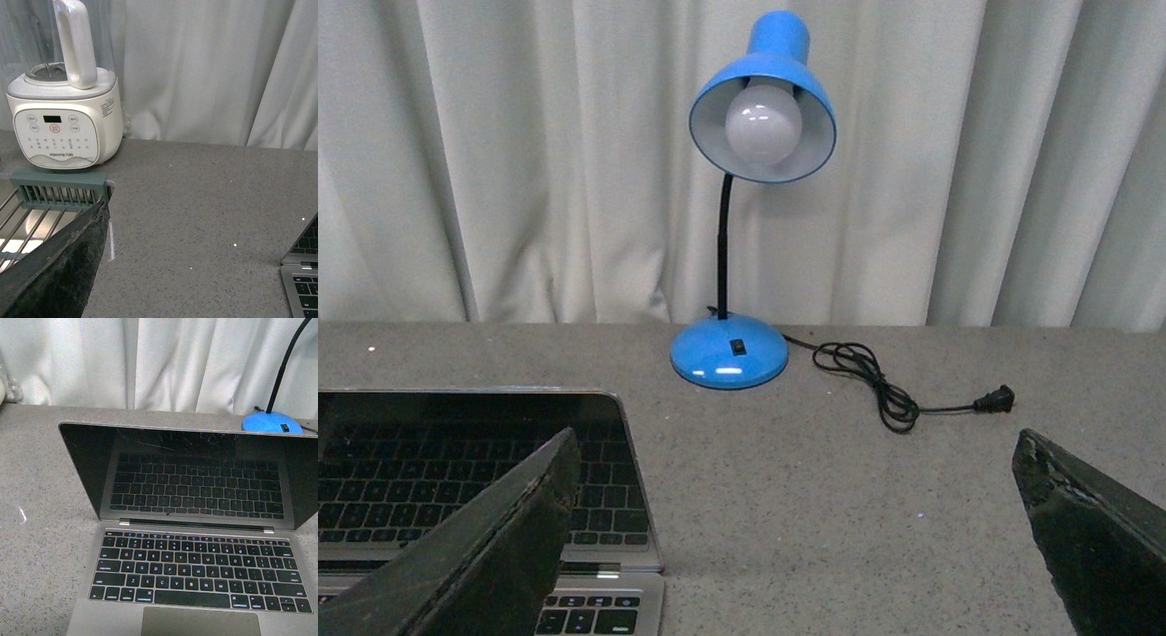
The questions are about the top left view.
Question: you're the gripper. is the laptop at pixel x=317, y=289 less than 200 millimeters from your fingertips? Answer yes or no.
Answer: no

